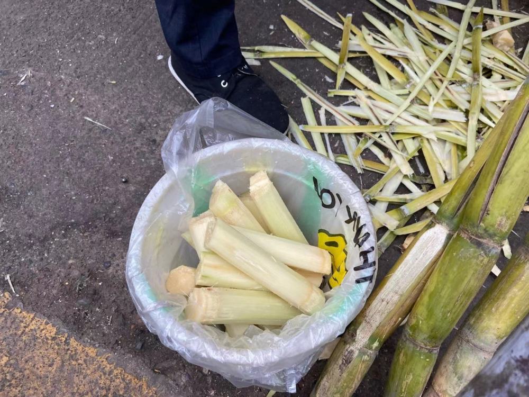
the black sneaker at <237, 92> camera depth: 1.253 m
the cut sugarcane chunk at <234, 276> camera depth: 0.918 m
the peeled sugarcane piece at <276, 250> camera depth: 0.927 m
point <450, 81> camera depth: 1.263 m
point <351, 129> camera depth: 1.227 m
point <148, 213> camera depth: 0.913 m
